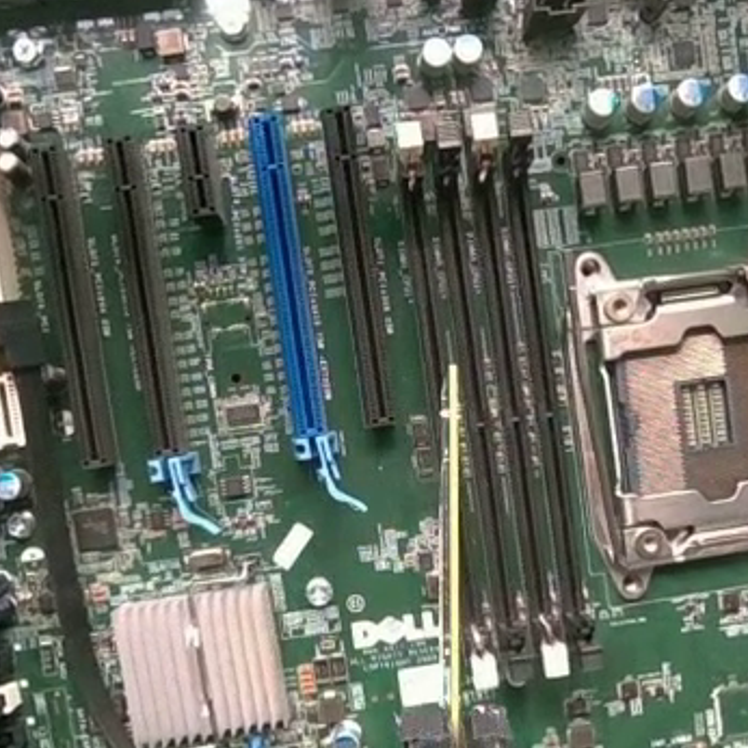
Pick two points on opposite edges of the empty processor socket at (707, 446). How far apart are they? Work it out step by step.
Actual size ~ 8.3 cm
Opposite edges: (684, 274), (722, 555)
Apparent size = sqrt((722 - 684)**2 + (555 - 274)**2) = 284 px
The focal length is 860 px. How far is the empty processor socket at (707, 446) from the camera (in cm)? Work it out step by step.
Distance = focal length * actual size / apparent size = 860 * 8.3 / 284 = 25.1 cm
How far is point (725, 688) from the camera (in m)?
0.258
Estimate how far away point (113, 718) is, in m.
0.245
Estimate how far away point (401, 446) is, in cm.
24.9
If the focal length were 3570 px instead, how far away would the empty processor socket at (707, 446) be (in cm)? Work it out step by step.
Distance = focal length * actual size / apparent size = 3570 * 8.3 / 284 = 104.3 cm
